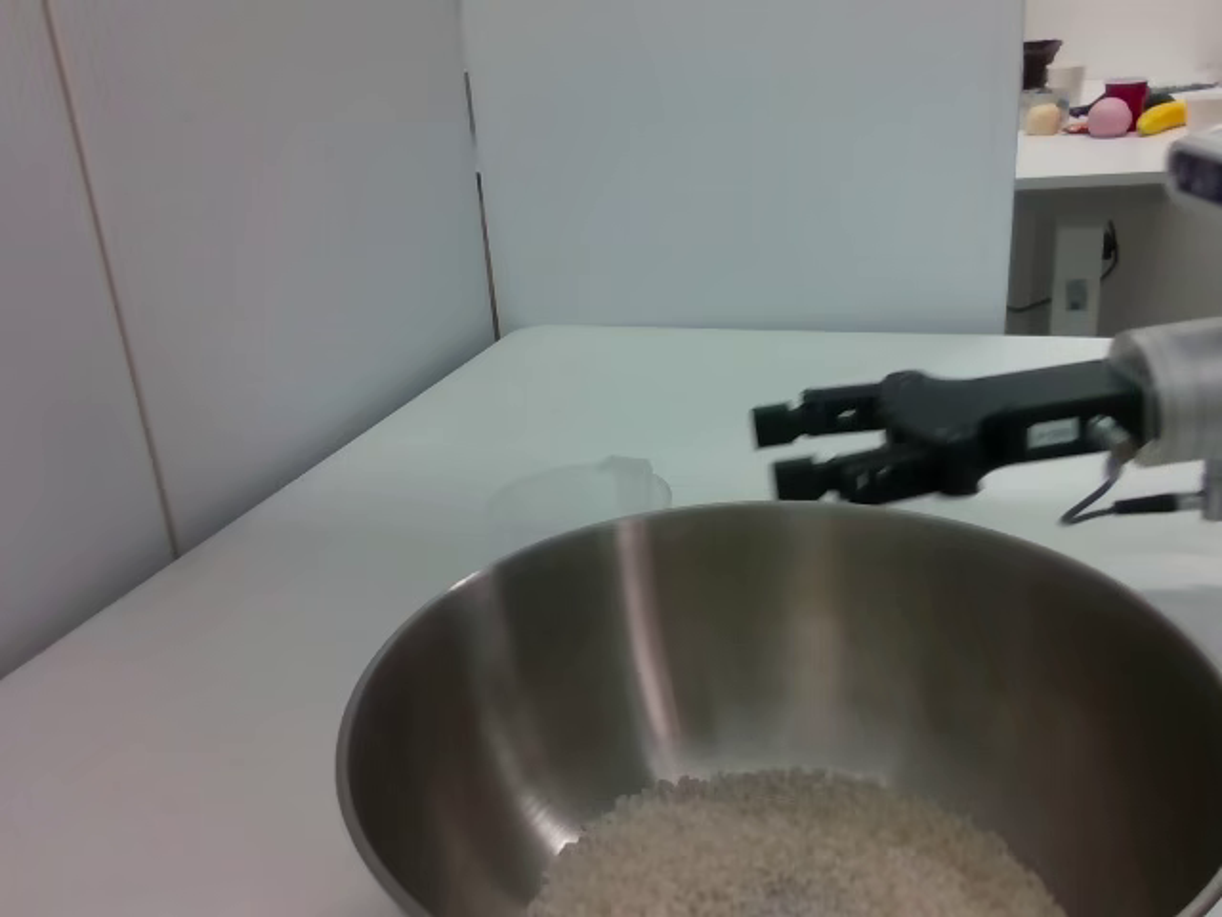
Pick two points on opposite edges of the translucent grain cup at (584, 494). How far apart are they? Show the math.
Actual size ≈ 9.4 cm
Opposite edges: (491, 522), (656, 474)
Size in pixels = √((656 − 491)² + (522 − 474)²) = 172 px
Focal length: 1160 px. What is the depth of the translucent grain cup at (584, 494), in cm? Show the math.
Depth = focal length × actual size ÷ size in pixels = 1160 × 9.4 ÷ 172 = 63.4 cm
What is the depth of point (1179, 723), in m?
0.30
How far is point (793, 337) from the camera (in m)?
0.86
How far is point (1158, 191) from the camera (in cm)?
164.7
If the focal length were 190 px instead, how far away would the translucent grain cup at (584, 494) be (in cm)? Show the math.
Depth = focal length × actual size ÷ size in pixels = 190 × 9.4 ÷ 172 = 10.4 cm
